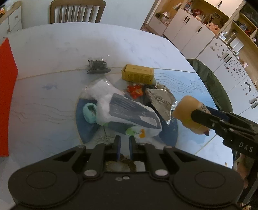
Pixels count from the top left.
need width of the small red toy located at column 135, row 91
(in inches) 1.3
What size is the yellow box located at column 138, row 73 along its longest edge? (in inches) 3.2
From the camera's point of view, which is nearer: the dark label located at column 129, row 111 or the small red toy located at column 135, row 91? dark label
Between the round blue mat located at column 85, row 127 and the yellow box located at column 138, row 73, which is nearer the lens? round blue mat
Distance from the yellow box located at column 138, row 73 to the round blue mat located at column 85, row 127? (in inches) 6.7
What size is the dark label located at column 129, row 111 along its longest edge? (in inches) 3.8
